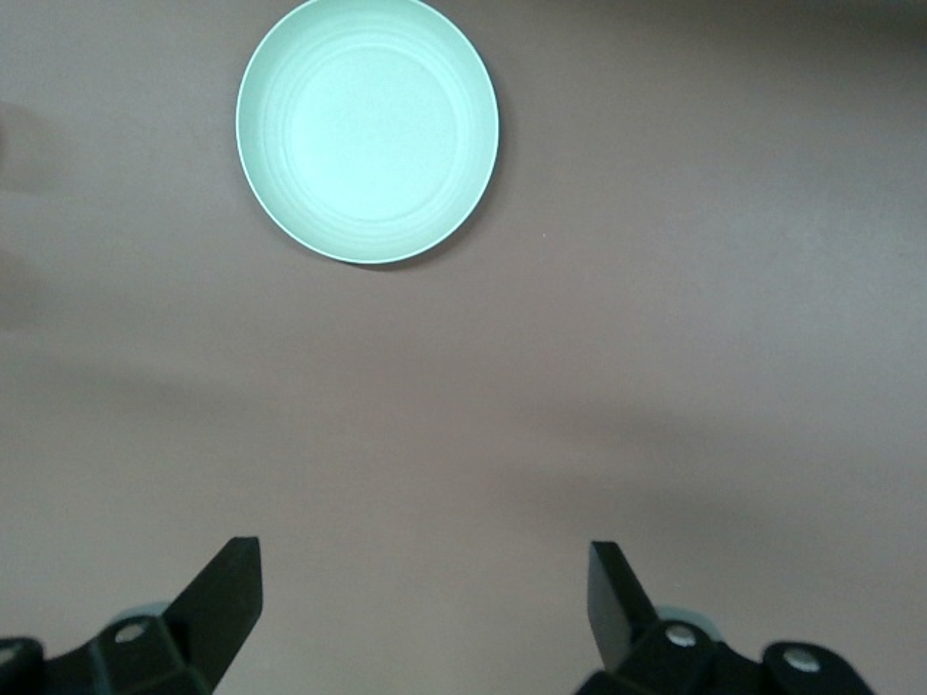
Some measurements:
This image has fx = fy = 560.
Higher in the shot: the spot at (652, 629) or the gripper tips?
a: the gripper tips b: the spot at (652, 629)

a

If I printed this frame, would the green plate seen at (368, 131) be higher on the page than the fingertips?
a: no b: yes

b

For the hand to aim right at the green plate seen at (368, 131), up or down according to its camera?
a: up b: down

a

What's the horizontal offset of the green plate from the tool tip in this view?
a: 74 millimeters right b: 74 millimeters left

b

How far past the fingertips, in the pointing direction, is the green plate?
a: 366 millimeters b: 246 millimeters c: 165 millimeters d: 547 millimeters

a

